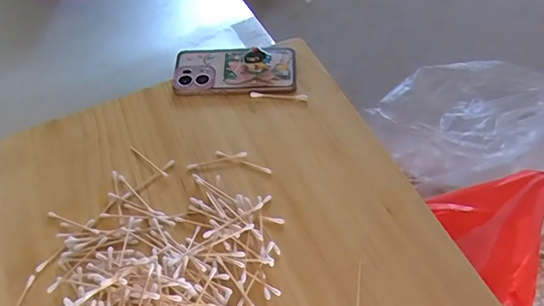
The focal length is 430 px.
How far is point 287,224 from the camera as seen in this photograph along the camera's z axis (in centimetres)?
45.8

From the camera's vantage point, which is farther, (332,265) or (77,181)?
(77,181)

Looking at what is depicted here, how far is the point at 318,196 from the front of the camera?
47.9 cm

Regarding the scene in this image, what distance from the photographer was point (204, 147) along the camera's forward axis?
521mm

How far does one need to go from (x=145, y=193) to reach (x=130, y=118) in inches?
4.73

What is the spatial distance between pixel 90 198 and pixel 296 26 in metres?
1.232

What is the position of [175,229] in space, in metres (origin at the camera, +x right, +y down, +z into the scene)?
(-0.101, 0.080, 0.456)

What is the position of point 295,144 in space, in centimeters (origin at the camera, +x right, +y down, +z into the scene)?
(2.8, -1.0, 51.3)

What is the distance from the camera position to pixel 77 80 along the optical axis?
2.635 feet

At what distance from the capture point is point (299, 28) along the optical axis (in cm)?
157.0

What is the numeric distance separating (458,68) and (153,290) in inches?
29.89

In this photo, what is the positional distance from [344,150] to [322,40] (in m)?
1.115

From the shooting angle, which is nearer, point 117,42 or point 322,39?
point 117,42

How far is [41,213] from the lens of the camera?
475 mm

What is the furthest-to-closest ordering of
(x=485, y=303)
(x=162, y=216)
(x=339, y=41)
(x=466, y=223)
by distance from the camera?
(x=339, y=41) > (x=466, y=223) > (x=162, y=216) > (x=485, y=303)

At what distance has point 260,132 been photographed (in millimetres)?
527

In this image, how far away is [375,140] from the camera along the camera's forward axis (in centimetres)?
52.8

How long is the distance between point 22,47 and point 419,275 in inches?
33.17

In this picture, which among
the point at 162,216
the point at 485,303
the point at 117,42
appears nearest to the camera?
the point at 485,303

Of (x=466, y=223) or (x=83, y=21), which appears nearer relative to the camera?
(x=466, y=223)

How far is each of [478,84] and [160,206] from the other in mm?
718

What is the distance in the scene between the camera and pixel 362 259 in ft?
1.426

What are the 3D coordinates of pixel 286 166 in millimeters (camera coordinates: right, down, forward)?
(17, 15, 501)
